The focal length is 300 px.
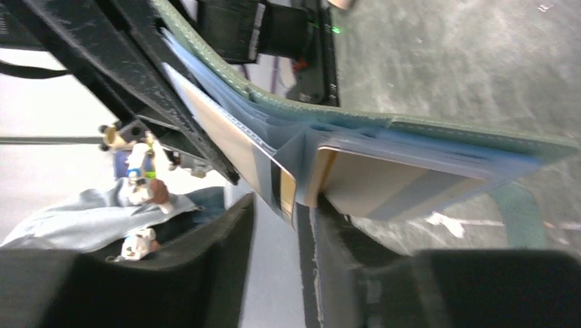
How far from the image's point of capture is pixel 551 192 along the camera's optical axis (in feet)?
0.548

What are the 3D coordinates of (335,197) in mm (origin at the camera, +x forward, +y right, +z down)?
(136, 20, 15)

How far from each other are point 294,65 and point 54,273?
1.363 ft

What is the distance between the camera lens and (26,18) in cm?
13.7

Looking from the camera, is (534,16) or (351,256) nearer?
(351,256)

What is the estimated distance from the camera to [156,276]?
1.82 inches

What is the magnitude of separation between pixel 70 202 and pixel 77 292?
4.287 feet

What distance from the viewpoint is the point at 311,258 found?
408mm

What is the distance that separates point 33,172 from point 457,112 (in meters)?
2.862

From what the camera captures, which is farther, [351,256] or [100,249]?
[100,249]

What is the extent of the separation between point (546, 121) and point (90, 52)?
0.798 feet

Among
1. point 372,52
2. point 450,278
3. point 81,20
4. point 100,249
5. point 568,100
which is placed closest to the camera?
point 450,278

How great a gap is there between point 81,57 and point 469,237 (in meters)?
0.266

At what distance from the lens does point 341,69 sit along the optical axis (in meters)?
0.347

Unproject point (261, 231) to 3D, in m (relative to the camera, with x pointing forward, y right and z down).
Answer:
(0.586, -0.056, 0.131)

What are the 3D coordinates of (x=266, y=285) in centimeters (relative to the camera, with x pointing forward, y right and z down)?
(56.9, -4.6, 23.1)

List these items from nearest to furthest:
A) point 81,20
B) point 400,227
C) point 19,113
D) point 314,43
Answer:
1. point 81,20
2. point 400,227
3. point 314,43
4. point 19,113

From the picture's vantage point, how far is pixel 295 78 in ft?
1.433

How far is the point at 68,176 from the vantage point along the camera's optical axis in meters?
2.297

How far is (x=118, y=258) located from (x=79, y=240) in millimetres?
139

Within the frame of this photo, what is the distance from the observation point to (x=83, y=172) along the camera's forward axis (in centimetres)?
233.9

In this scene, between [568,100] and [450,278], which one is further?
[568,100]

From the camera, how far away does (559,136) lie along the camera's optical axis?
0.163 m
